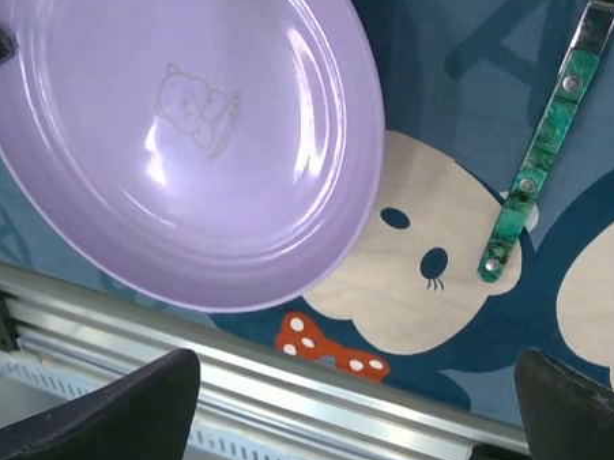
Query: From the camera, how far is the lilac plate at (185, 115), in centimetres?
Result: 27.2
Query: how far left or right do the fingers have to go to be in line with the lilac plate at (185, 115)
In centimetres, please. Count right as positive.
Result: -8.9
